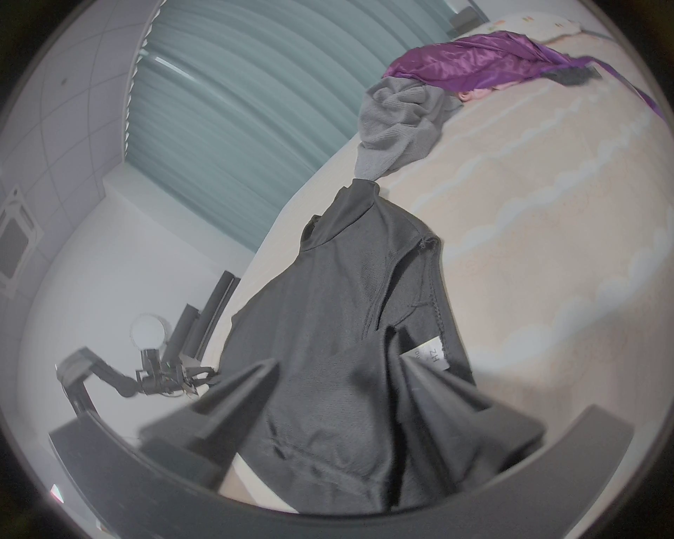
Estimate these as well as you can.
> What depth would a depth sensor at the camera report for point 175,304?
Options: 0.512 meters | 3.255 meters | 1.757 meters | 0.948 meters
1.757 meters
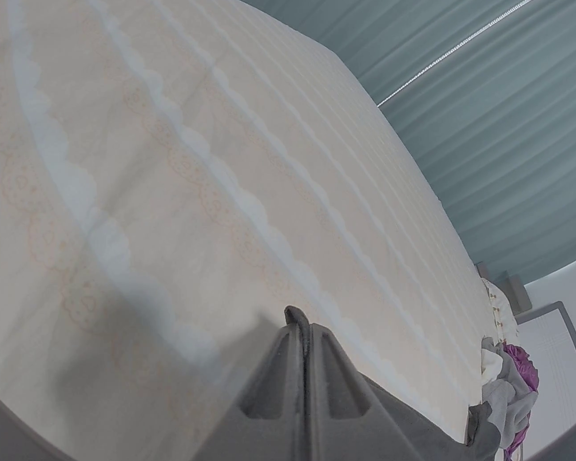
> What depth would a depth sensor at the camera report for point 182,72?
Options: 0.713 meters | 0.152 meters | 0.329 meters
0.152 meters
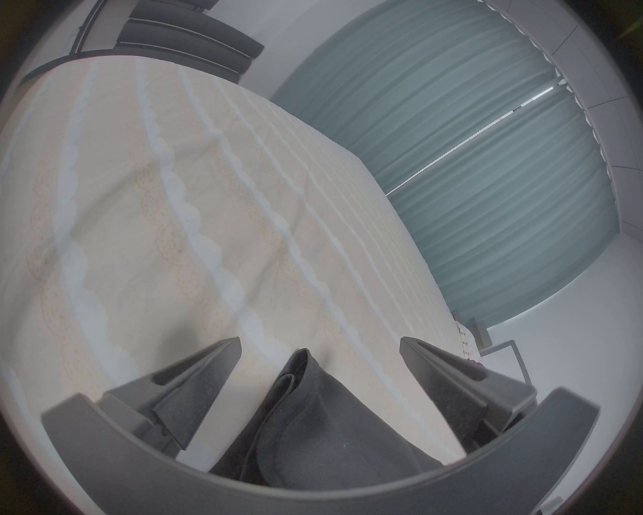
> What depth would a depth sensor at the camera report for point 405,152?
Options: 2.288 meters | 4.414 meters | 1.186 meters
1.186 meters
